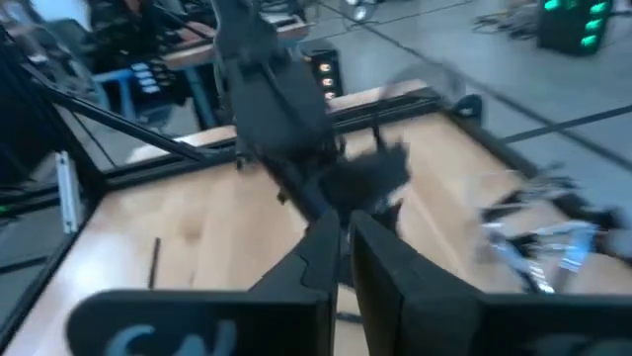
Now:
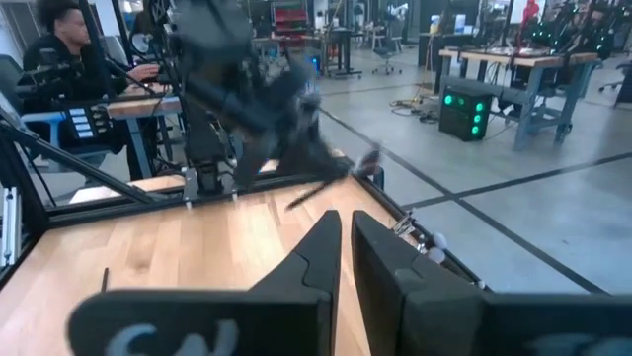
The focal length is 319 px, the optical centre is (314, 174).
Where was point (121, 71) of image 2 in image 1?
[175, 19]
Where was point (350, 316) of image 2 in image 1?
hidden
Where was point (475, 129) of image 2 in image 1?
[589, 39]
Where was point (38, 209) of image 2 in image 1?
[93, 172]
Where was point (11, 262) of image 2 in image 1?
[73, 229]
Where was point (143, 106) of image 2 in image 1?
[199, 54]
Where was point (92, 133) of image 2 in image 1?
[158, 88]
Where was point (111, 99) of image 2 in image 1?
[168, 49]
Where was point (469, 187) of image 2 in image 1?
[578, 115]
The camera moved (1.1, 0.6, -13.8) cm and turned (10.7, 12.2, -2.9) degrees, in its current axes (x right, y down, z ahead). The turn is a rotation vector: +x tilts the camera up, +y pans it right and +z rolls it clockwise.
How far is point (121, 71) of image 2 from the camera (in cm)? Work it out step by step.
In image 1: (175, 19)
Lens distortion: small
With the camera's turn undone = (175, 19) rotated by (-10.7, -12.2, 2.9) degrees = (107, 65)
Parallax in x = 107 - 121 = -14 px
Pixels from centre = 107 - 314 = -207 px
Depth = (focal length * move right - pixels from centre * move ahead) / parallax = (319 * 1.1 - (-207) * (-13.8)) / (-14) = (350.9 - 2856.6) / (-14) = -2505.7 / (-14) = 179.0 cm
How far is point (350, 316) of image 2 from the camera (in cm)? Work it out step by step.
In image 1: hidden, so can't triangulate
Depth by eye ≈ 43.8 cm
